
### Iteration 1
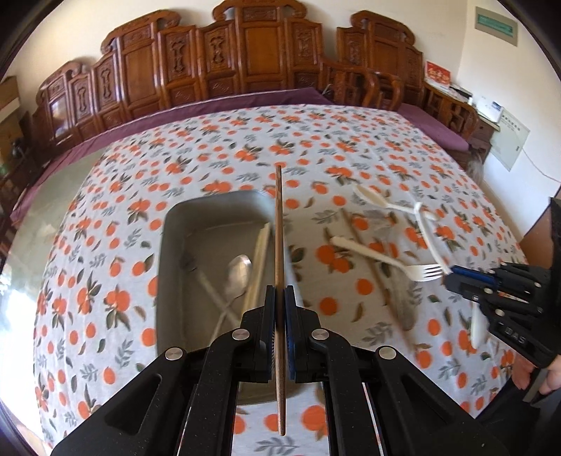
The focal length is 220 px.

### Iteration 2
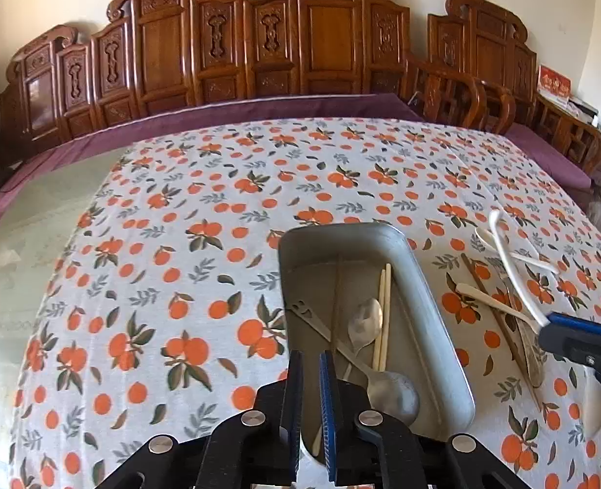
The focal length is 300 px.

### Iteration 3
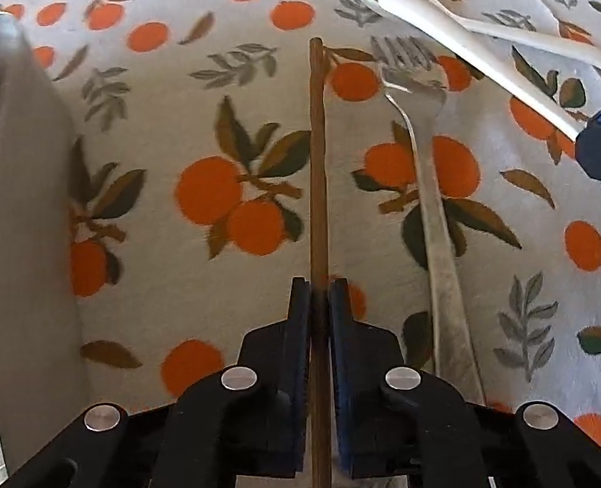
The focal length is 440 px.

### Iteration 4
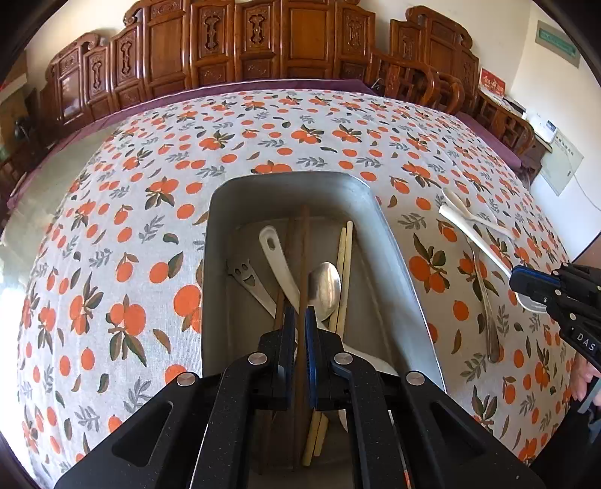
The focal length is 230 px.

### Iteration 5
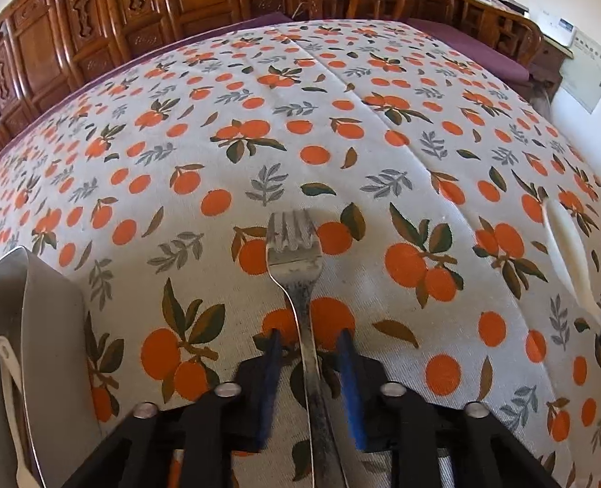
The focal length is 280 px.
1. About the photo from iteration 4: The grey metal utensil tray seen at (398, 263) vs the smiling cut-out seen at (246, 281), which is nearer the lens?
The grey metal utensil tray
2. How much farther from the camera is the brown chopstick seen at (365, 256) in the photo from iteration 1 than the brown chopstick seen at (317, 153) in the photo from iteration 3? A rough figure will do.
10 cm
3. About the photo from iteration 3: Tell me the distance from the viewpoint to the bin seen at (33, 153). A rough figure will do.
About 12 cm
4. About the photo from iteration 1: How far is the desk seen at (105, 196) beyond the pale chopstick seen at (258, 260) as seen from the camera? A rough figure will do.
About 8 cm
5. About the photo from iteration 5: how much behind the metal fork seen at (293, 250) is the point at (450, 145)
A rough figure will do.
About 7 cm
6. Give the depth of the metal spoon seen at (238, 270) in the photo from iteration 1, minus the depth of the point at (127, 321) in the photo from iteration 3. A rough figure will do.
10 cm
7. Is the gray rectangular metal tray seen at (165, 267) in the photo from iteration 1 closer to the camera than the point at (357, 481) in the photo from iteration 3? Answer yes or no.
No
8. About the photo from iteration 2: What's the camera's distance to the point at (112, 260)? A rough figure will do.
About 33 cm
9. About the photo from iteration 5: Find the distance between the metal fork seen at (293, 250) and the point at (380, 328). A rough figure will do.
About 6 cm
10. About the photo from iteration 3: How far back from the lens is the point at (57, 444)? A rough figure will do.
About 6 cm
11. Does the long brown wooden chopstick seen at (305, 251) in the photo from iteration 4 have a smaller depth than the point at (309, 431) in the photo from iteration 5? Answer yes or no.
No
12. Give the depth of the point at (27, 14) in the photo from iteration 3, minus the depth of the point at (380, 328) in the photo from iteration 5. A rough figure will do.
7 cm
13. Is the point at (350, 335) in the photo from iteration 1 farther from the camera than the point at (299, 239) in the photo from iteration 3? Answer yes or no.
Yes
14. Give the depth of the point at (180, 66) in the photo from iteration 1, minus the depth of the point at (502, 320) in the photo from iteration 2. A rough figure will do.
54 cm
